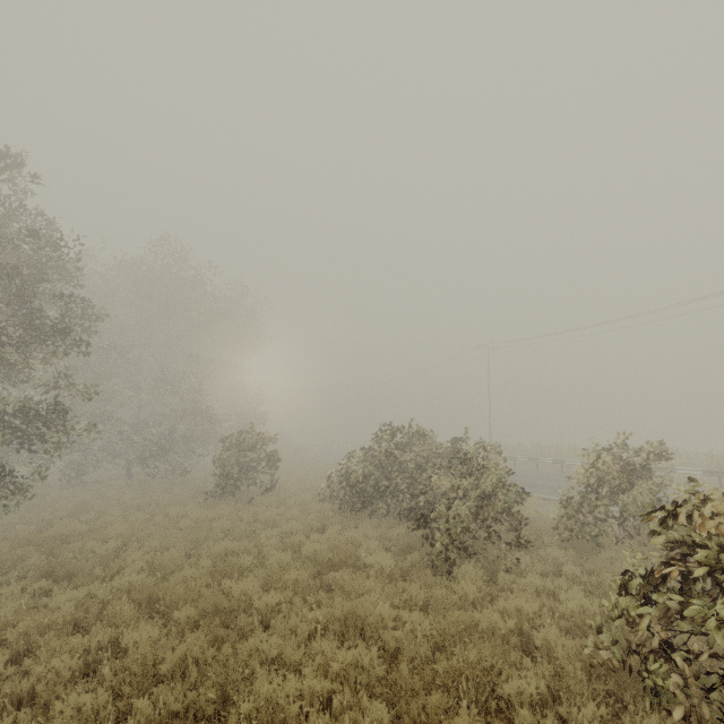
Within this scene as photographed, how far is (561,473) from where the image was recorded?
76.2 ft

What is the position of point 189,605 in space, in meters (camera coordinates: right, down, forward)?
(-3.25, 4.59, 6.82)

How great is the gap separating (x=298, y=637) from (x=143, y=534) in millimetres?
8212

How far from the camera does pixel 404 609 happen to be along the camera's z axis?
22.2ft

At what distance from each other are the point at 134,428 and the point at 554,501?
25133 millimetres

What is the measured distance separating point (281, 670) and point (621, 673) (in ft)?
14.2

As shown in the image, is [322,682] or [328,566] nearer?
[322,682]

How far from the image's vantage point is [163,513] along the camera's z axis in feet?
46.8

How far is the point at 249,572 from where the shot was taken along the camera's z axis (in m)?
8.23

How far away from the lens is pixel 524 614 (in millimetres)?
5816

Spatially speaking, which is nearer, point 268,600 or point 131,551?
point 268,600

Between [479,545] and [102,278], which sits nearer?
[479,545]

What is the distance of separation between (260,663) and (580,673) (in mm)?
4110

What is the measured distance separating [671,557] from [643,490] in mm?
4688

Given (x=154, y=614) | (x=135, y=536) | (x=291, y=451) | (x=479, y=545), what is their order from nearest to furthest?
(x=154, y=614)
(x=479, y=545)
(x=135, y=536)
(x=291, y=451)

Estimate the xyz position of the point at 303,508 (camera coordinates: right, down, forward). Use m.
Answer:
(-2.32, 5.84, 14.42)

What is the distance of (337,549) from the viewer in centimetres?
955

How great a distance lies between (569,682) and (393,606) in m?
3.25

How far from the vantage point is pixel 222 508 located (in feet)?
47.9

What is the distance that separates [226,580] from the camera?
7.67 m

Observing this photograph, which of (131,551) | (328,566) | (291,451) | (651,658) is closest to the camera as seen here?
(651,658)

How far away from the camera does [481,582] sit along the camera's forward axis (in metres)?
7.04
